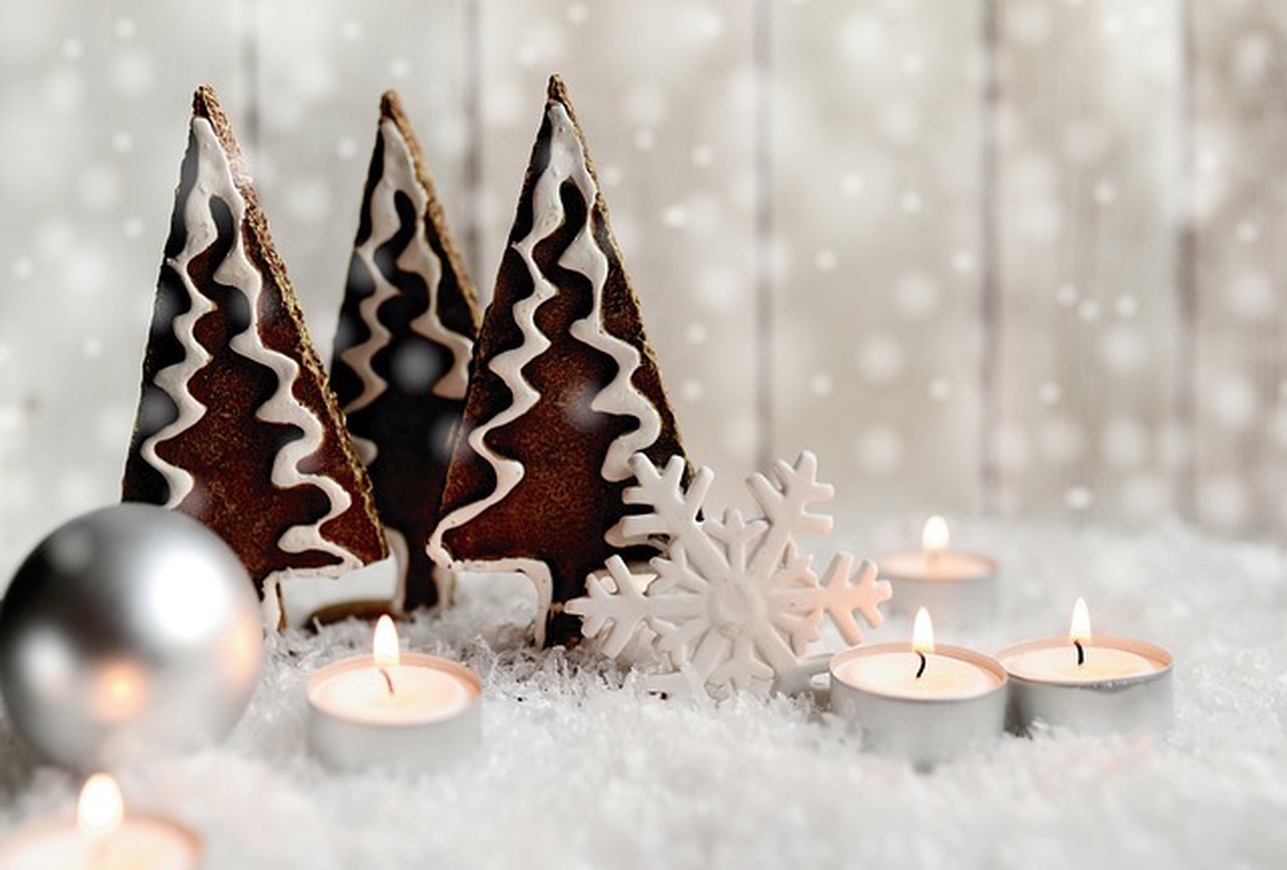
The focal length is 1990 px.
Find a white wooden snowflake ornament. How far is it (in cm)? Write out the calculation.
Location: (728, 585)
Opposite edges: (568, 605), (881, 581)
Size in the image = √((881 − 568)² + (605 − 581)²) = 314 px
Actual size ≈ 7.2 cm
Depth = focal length × actual size ÷ size in the image = 1990 × 7.2 ÷ 314 = 45.6 cm
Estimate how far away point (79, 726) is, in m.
0.40
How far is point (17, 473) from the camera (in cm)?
60.4
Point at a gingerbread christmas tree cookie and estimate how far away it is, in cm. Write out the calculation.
Location: (556, 390)
Opposite edges: (539, 639), (560, 81)
Size in the image = √((560 − 539)² + (639 − 81)²) = 558 px
Actual size ≈ 13.0 cm
Depth = focal length × actual size ÷ size in the image = 1990 × 13.0 ÷ 558 = 46.4 cm
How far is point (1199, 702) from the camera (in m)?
0.45
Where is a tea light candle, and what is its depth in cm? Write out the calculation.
Location: (920, 696)
Opposite edges: (831, 682), (1004, 708)
Size in the image = √((1004 − 831)² + (708 − 682)²) = 175 px
Actual size ≈ 3.7 cm
Depth = focal length × actual size ÷ size in the image = 1990 × 3.7 ÷ 175 = 42.1 cm
